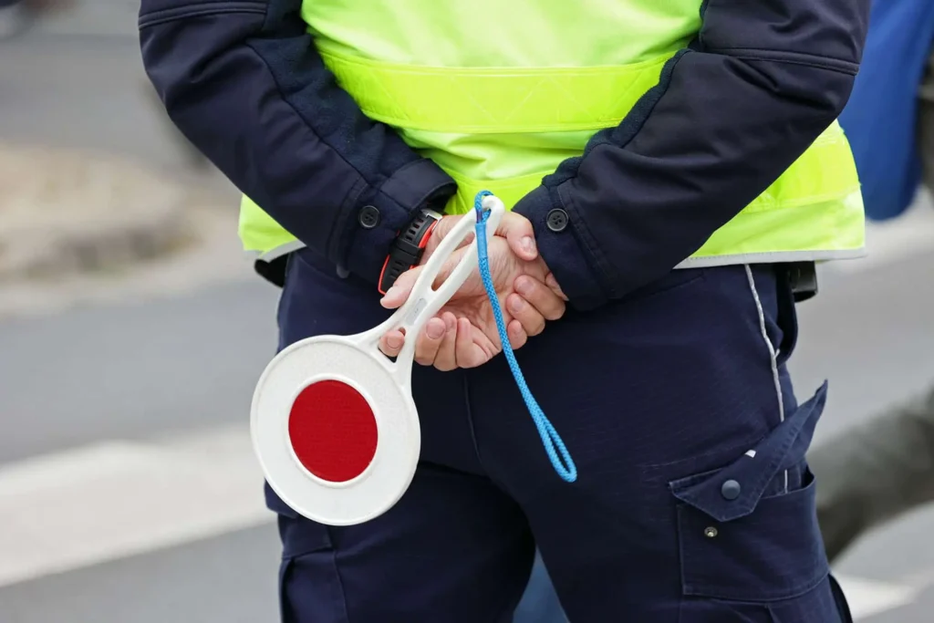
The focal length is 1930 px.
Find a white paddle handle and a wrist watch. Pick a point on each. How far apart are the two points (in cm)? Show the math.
White paddle handle: pixel (429, 295), depth ≈ 143.2 cm
Wrist watch: pixel (409, 247), depth ≈ 149.4 cm
Gap in the image plane ≈ 4.1 cm
Depth gap = 149.4 - 143.2 = 6.2 cm
Total distance = √(gap in the image plane² + depth gap²) = √(4.1² + 6.2²) = 7.4 cm
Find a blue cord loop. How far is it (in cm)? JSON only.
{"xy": [507, 350], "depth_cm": 142.2}
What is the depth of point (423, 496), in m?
1.574
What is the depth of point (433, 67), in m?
1.485
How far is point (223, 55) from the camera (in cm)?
149.8
